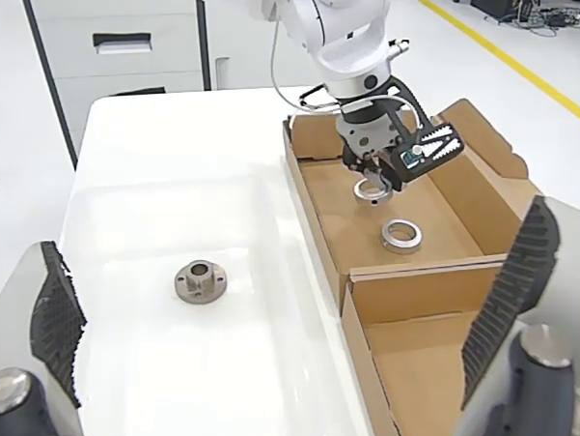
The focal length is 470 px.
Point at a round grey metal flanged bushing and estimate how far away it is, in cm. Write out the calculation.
Location: (198, 283)
Endpoints: (175, 282), (226, 282)
Size in the image = 226 - 175 = 51 px
Actual size ≈ 5.4 cm
Distance from the camera = focal length · actual size / size in the image = 470 · 5.4 / 51 = 49.8 cm
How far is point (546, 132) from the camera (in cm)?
224.3
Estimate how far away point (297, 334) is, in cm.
46.9
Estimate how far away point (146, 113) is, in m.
0.80
